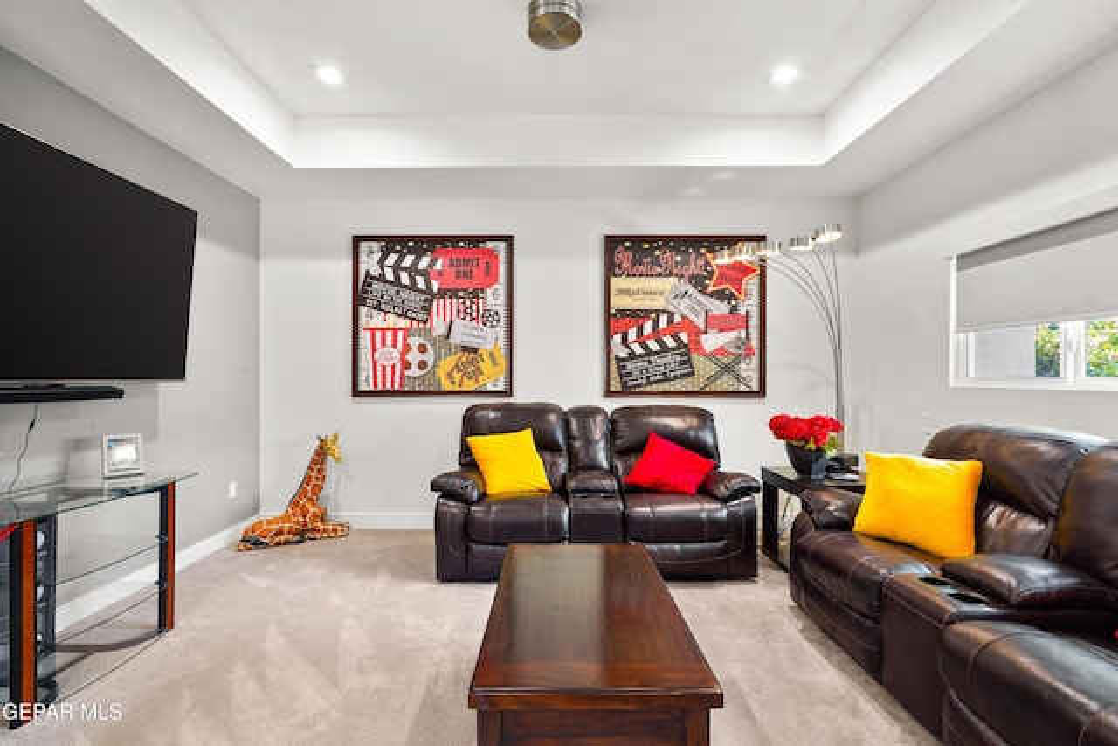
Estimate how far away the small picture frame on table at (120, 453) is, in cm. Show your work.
Opposite edges: (122, 434), (122, 477)
Physical span: about 21.4 cm
Span in pixels = 477 - 434 = 43 px
Focal length: about 540 px
Distance from the camera = focal length * physical span / span in pixels = 540 * 21.4 / 43 = 268.7 cm
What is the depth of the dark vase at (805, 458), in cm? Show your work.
Opposite edges: (785, 448), (828, 458)
Physical span: about 26.5 cm
Span in pixels = sqrt((828 - 785)^2 + (458 - 448)^2) = 44 px
Distance from the camera = focal length * physical span / span in pixels = 540 * 26.5 / 44 = 325.2 cm
